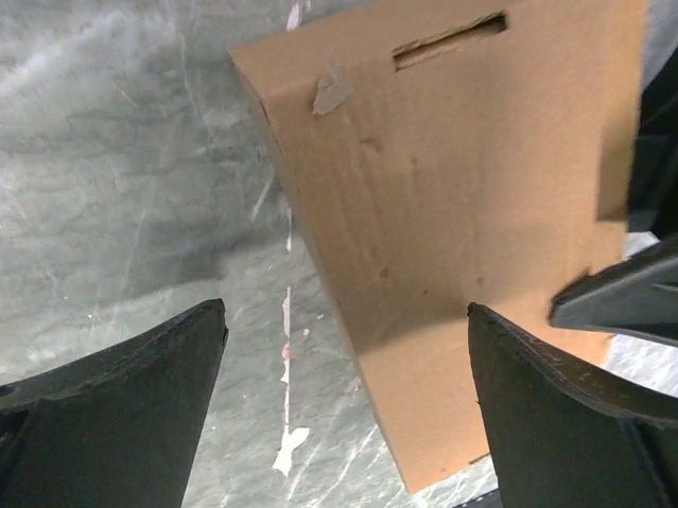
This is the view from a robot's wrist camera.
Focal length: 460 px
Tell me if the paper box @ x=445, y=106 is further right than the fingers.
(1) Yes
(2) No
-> (1)
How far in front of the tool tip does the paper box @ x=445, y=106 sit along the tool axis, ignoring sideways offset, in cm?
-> 1.9 cm.
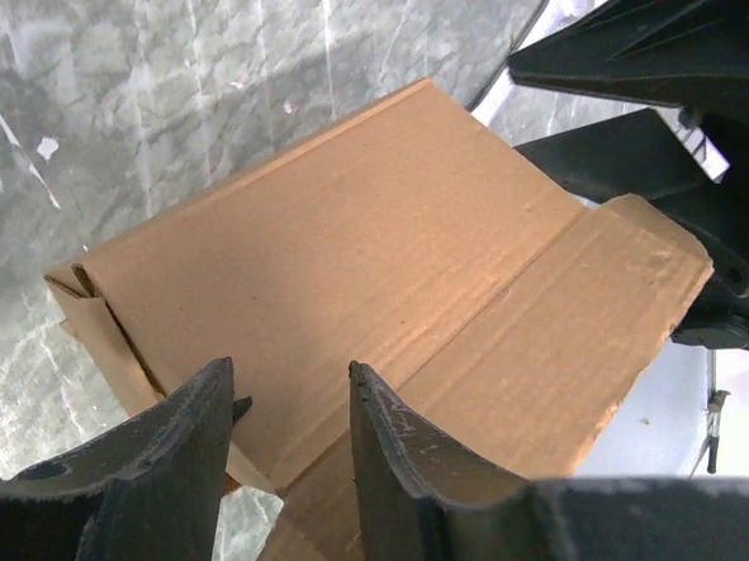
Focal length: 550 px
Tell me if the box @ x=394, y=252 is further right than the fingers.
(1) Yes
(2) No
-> (1)
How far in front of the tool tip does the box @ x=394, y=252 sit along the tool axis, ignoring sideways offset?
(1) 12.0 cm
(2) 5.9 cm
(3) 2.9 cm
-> (2)
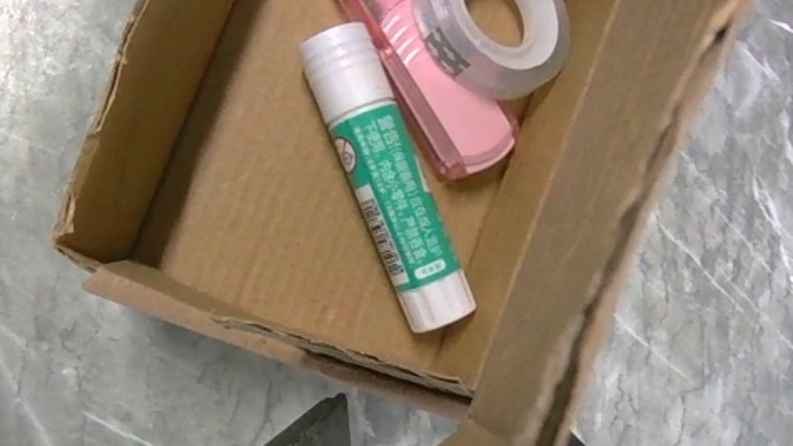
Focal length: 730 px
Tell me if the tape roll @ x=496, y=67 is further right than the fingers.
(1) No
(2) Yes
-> (2)
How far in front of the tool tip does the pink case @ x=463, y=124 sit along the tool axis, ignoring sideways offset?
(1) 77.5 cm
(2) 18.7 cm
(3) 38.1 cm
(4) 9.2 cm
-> (4)
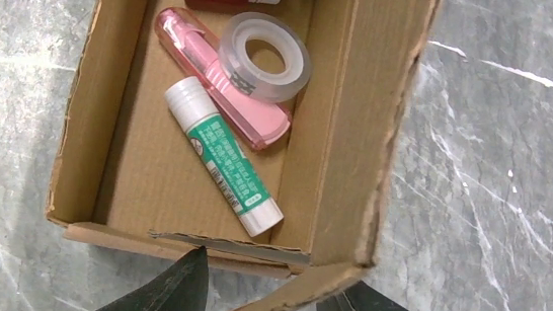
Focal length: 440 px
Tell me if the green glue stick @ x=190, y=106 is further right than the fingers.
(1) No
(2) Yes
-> (1)
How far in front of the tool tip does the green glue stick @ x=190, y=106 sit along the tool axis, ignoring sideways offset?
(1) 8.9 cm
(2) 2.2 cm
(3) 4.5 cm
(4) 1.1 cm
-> (1)
